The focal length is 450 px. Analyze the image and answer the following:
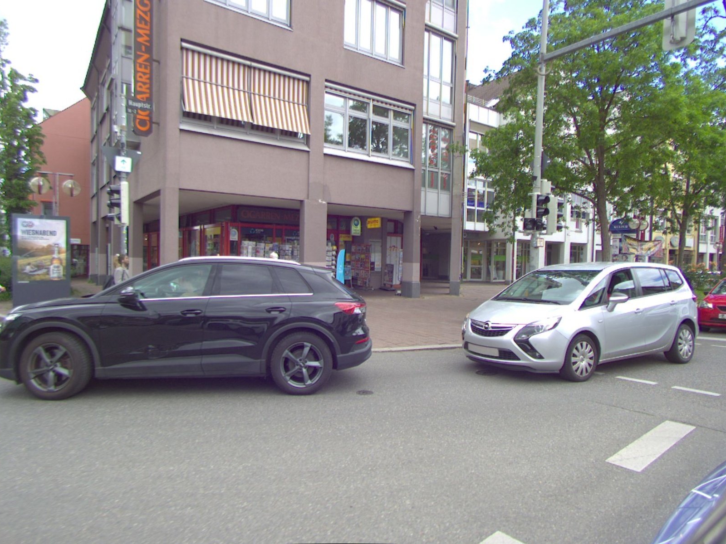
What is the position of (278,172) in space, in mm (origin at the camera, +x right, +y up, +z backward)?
(-2651, 3019, -14033)

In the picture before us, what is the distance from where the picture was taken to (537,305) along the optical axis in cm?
656

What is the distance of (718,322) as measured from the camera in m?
12.0

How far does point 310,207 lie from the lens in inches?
577

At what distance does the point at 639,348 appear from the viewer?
6985mm

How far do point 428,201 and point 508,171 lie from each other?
5.15 m

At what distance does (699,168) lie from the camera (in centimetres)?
1390

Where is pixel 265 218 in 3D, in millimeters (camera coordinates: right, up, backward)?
(-3638, 1921, -16564)

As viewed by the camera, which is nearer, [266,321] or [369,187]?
[266,321]

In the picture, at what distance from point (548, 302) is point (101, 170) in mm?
25616

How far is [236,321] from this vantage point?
5182 millimetres

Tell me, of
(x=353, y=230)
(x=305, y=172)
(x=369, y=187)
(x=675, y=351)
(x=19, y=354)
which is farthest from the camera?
(x=353, y=230)

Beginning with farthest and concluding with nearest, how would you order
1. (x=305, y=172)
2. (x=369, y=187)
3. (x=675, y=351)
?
(x=369, y=187) → (x=305, y=172) → (x=675, y=351)

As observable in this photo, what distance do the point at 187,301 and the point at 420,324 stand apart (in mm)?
6853

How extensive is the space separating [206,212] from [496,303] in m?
14.8

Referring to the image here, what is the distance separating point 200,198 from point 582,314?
41.5 feet

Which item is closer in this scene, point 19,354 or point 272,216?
point 19,354

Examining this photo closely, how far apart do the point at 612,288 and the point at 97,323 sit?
25.2 feet

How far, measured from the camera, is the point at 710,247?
50.5 meters

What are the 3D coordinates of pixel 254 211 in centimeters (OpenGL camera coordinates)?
(-399, 212, -1634)

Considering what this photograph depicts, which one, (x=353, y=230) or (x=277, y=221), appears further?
(x=353, y=230)

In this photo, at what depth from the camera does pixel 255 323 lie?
5.26m

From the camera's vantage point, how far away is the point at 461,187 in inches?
918
